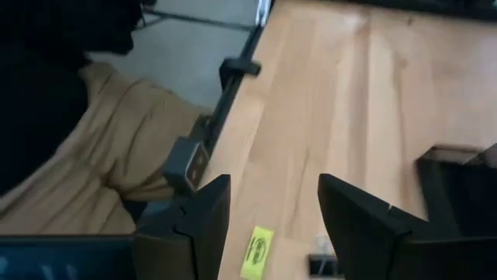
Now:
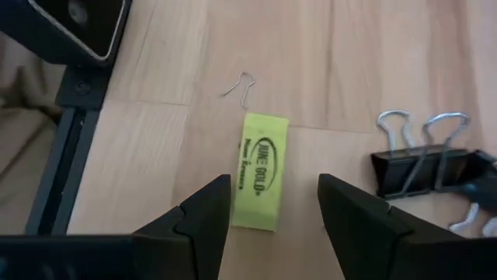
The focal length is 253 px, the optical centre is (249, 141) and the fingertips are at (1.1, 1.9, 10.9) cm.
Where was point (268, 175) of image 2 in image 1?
[260, 256]
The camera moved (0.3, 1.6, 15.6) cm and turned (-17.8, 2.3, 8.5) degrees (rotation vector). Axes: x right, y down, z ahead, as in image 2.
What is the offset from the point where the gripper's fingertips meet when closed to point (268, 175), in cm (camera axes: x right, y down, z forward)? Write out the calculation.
In image 1: (260, 256)
Lens distortion: small
Corrected for the turn = (260, 256) rotated by (17.8, -2.3, -8.5) degrees = (259, 169)
Disparity in x = 259 - 268 = -9 px, too small to triangulate
Estimated depth ~ 11.2 cm
Right of the camera = (x - centre x) * depth / focal length = (268 - 249) * 11.2 / 253 = 0.8 cm
Down from the camera = (y - centre y) * depth / focal length = (175 - 141) * 11.2 / 253 = 1.5 cm
From the fingertips = (right, down, depth) - fingertips = (0.8, 1.5, 11.2) - (1.1, 1.9, 10.9) = (-0.3, -0.4, 0.3) cm
Between the fingers? yes
